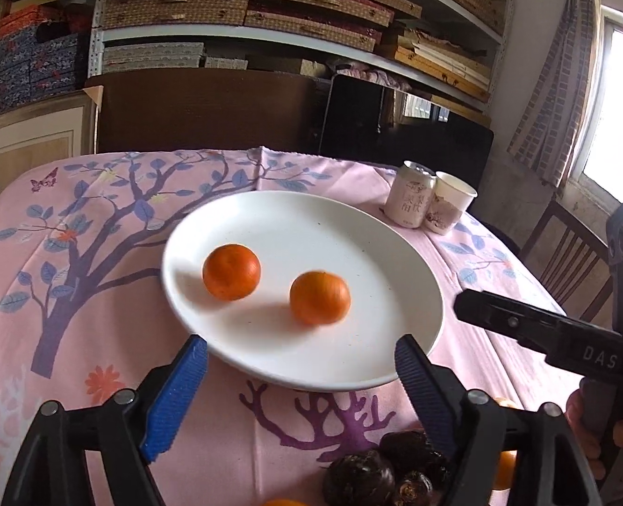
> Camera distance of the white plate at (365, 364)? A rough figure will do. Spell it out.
two hundred five millimetres
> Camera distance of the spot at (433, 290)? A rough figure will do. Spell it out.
two hundred sixty-two millimetres
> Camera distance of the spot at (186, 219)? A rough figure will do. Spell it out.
two hundred fifty-four millimetres
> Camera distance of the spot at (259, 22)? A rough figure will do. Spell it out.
seven hundred eighty-seven millimetres
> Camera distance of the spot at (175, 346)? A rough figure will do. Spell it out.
one hundred eighty-six millimetres
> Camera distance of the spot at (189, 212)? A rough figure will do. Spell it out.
three hundred twenty-nine millimetres
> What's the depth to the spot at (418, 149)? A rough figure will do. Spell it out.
one thousand one hundred eighty-three millimetres
